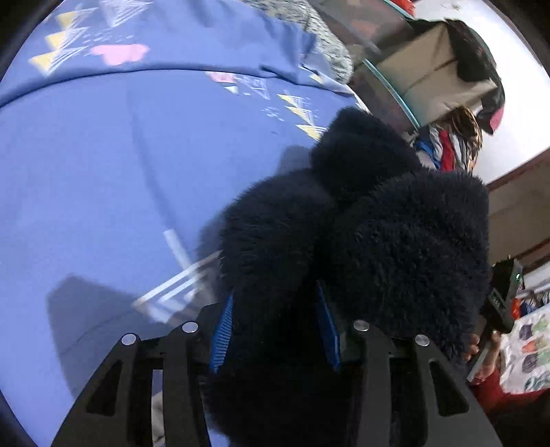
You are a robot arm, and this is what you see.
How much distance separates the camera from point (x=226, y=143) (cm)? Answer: 18.3 centimetres
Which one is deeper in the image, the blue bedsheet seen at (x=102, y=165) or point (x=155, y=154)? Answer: Point (x=155, y=154)
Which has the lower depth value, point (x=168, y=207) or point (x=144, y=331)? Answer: Point (x=144, y=331)
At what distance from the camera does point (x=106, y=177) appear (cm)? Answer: 10.9 centimetres
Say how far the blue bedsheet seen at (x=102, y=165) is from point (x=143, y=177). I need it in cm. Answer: 3.6 centimetres
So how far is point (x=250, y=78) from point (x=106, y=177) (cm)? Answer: 25.7 centimetres
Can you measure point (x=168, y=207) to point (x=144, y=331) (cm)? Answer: 8.3 centimetres
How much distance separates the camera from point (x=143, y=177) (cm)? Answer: 12.8 centimetres
